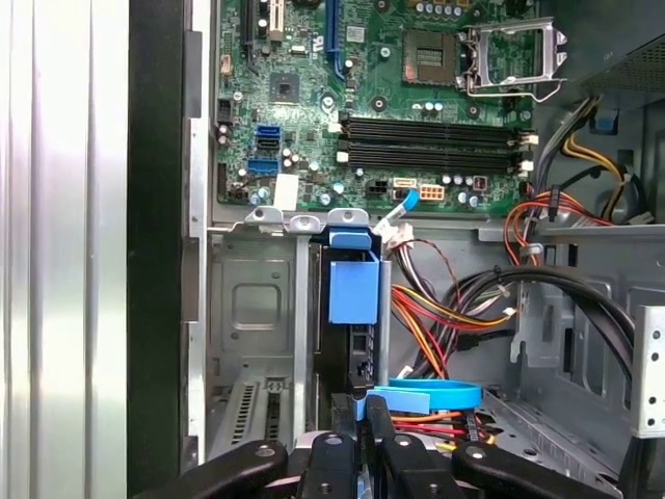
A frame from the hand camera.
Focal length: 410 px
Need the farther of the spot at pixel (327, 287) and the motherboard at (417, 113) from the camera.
the motherboard at (417, 113)
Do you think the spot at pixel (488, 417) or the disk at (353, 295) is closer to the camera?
the disk at (353, 295)
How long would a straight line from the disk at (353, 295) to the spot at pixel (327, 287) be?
1.1 cm
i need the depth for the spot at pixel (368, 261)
17.7 cm
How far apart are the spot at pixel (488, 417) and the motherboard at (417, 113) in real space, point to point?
23.1 cm
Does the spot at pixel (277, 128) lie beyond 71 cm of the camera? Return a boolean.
false
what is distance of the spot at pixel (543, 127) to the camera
33.4 cm
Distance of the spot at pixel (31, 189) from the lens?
30.1 cm
